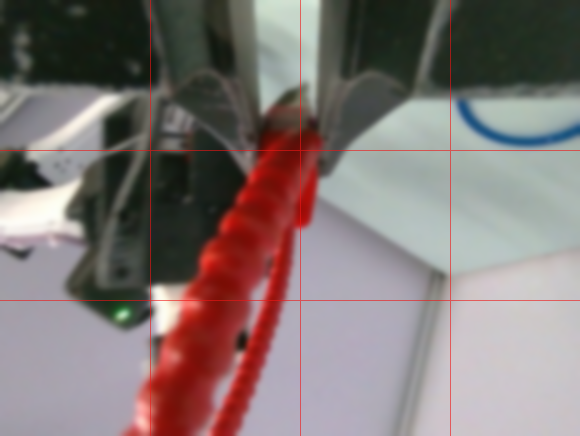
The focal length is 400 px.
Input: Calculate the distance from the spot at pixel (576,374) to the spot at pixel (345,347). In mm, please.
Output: 418 mm
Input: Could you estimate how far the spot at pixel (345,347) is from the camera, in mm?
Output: 893 mm
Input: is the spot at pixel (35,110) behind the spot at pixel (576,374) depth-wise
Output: Yes
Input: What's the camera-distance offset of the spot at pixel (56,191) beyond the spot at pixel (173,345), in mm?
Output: 342 mm
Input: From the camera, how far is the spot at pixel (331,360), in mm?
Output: 870 mm
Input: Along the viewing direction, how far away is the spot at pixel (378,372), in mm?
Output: 909 mm
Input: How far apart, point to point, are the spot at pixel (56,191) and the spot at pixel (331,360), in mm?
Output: 661 mm
